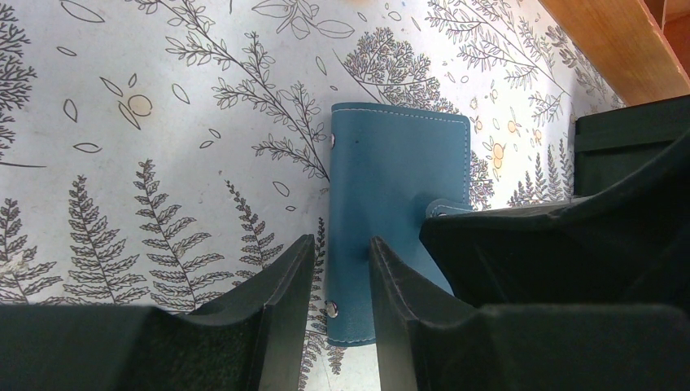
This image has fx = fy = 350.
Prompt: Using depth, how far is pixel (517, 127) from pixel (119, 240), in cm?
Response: about 24.1cm

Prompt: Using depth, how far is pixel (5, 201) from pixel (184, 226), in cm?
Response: about 4.9cm

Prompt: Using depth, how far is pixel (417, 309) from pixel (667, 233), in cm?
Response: about 4.7cm

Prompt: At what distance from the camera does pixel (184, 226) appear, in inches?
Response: about 5.0in

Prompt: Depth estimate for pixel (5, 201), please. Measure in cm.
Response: about 10.1cm

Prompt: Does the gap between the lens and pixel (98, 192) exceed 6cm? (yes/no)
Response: yes

